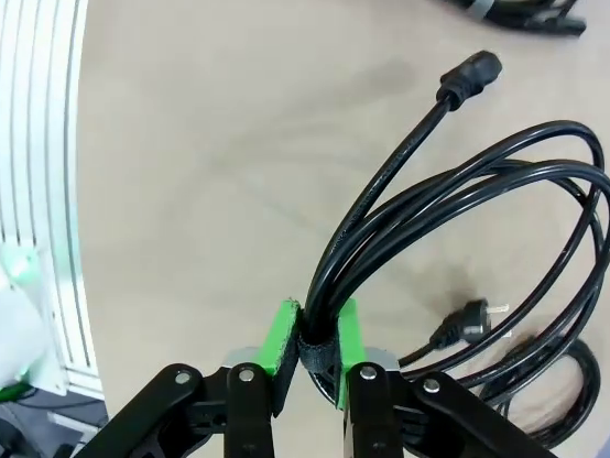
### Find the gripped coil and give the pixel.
[466, 200]

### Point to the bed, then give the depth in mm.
bed not visible

